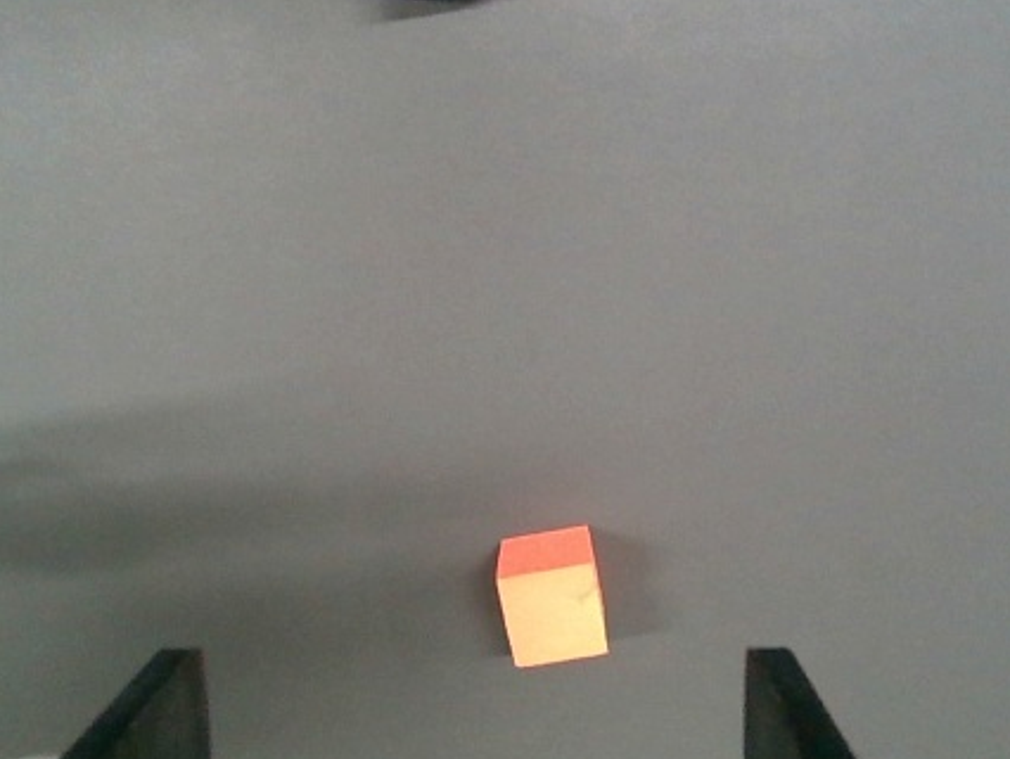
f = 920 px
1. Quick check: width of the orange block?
2.5 inches
